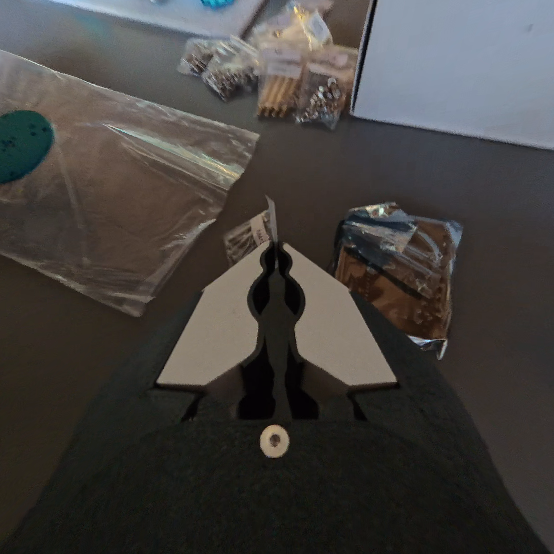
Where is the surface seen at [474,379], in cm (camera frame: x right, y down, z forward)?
(11.5, 5.9, 14.5)

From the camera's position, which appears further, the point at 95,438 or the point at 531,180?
the point at 531,180

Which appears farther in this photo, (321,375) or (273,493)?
(321,375)

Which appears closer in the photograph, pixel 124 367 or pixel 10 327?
pixel 124 367

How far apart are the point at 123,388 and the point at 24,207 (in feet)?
0.802

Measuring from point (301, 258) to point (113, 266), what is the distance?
0.152m

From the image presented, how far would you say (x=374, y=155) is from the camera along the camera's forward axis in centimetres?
18.8

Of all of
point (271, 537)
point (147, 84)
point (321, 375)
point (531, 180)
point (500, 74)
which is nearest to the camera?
point (271, 537)

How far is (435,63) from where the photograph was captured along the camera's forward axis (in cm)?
14.7

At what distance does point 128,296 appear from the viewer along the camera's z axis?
18.0cm

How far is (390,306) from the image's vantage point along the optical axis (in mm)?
140

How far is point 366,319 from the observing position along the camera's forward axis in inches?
3.30

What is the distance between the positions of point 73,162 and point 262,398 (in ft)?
0.828

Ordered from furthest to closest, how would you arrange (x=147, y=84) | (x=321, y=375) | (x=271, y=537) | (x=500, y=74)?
(x=147, y=84) → (x=500, y=74) → (x=321, y=375) → (x=271, y=537)

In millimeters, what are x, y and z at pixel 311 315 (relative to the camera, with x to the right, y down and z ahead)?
(12, 13, 85)

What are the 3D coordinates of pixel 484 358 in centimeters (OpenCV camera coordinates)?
(12.2, 4.8, 14.7)

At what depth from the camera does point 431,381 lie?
0.065 meters

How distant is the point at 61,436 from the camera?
0.530 feet

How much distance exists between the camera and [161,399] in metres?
0.062

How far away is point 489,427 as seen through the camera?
138 mm

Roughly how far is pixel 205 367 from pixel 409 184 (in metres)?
0.185

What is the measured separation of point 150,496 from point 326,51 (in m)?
0.288

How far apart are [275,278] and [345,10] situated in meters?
0.270
